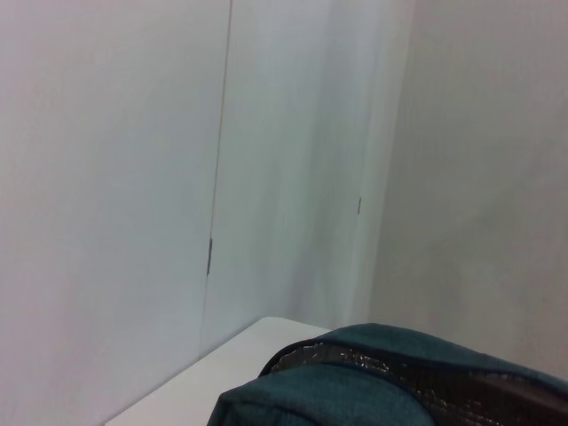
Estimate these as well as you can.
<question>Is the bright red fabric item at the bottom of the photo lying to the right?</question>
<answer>Yes, but it's dark teal, not red.</answer>
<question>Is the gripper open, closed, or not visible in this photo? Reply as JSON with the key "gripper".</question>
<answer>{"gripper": "not visible"}</answer>
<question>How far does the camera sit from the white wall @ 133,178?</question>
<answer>46.1 cm.</answer>
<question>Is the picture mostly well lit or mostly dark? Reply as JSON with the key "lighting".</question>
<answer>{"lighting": "mostly well lit"}</answer>
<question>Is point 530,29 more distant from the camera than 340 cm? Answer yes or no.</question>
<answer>No.</answer>
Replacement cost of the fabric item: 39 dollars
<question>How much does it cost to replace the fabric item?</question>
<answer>Replacing the fabric item costs 39 dollars.</answer>
